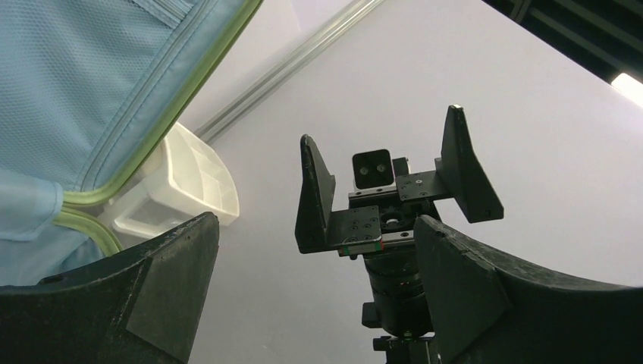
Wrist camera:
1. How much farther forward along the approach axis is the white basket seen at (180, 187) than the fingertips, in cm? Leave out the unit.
22
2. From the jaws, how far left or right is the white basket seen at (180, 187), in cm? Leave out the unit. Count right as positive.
-20
